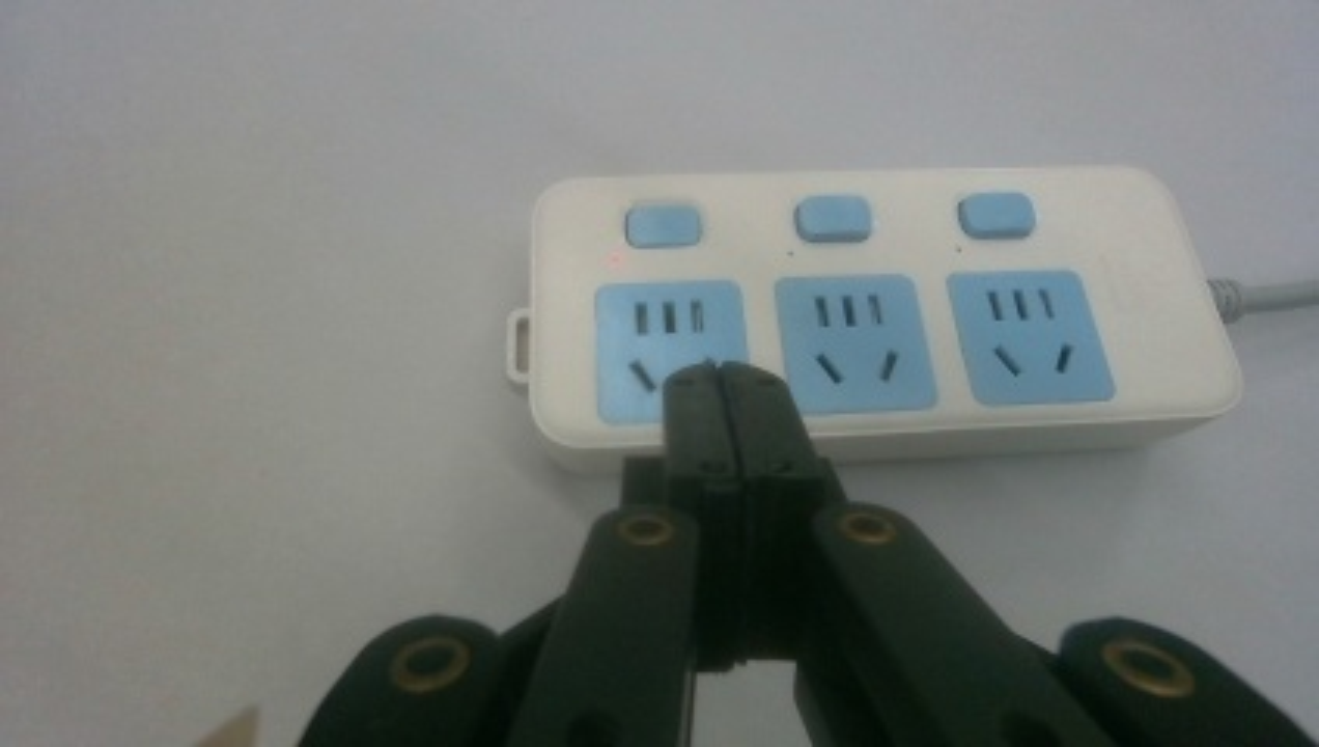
### Determine the physical width of the white power strip.
A) 0.193 m
B) 0.073 m
C) 0.045 m
D) 0.119 m
B) 0.073 m

### What's the depth to the white power strip?
A) 0.160 m
B) 0.759 m
C) 0.074 m
D) 0.349 m
A) 0.160 m

### What's the spatial distance between the blue switch at x=997, y=213 and the white power strip at x=972, y=306? (in m)
0.027 m

